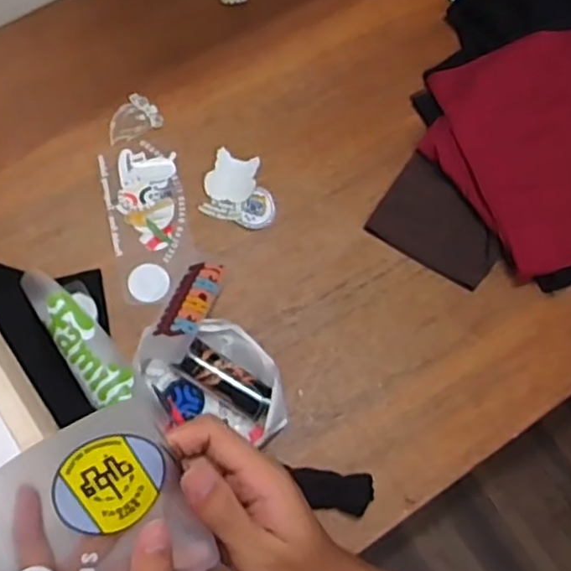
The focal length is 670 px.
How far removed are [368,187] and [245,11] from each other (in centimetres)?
34.1

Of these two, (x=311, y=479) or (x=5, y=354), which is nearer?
(x=5, y=354)

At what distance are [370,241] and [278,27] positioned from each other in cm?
37.2

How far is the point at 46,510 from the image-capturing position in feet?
0.972

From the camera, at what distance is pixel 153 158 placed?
0.953m

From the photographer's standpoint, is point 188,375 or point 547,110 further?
point 547,110

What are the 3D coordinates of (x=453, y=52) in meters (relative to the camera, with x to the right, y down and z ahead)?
(0.254, -0.353, 1.059)

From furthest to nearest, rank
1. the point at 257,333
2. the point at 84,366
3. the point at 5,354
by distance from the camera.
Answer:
the point at 257,333, the point at 84,366, the point at 5,354

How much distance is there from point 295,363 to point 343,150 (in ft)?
1.068

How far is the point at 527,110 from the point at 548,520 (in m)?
1.058

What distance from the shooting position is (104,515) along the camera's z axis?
12.05 inches

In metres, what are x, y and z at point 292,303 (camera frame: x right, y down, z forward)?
(0.009, 0.025, 0.898)

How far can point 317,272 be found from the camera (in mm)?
916

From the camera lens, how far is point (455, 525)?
156.4cm

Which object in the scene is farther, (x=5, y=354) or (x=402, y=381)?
(x=402, y=381)

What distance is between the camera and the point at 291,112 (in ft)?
3.279

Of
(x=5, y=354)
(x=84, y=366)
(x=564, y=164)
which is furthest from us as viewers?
(x=564, y=164)

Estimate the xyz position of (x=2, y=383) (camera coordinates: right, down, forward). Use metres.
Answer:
(-0.286, 0.099, 0.660)

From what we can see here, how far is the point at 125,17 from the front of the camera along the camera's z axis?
3.390 feet

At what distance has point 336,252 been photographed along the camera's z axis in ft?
3.032

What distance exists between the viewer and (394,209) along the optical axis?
3.118 feet

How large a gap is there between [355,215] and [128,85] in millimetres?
380

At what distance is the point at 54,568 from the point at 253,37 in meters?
0.893
